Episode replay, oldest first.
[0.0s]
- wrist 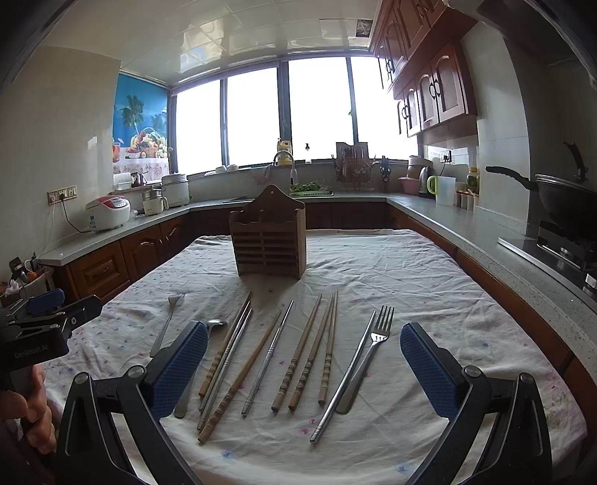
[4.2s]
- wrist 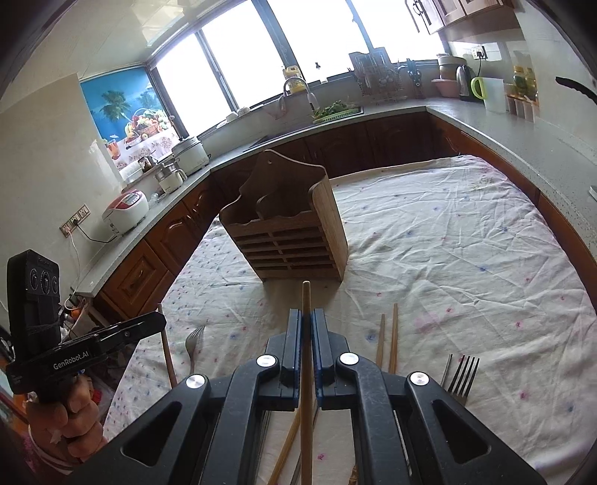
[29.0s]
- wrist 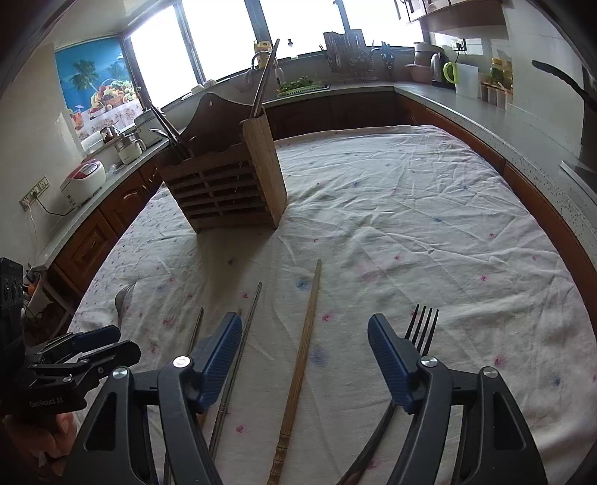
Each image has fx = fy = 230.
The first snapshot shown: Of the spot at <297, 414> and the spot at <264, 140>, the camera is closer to the spot at <297, 414>.
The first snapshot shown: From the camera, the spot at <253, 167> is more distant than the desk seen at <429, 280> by one hundred seventy-four centimetres.
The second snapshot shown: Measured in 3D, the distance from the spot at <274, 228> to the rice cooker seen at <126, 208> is one hundred twenty-two centimetres.
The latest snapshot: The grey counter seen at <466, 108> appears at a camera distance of forty-four centimetres.
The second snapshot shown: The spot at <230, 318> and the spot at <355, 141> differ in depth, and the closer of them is the spot at <230, 318>.
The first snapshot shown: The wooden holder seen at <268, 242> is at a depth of forty-five centimetres.
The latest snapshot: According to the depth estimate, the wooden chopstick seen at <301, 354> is seventeen centimetres from the camera.
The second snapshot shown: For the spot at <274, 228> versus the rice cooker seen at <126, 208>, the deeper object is the rice cooker seen at <126, 208>.
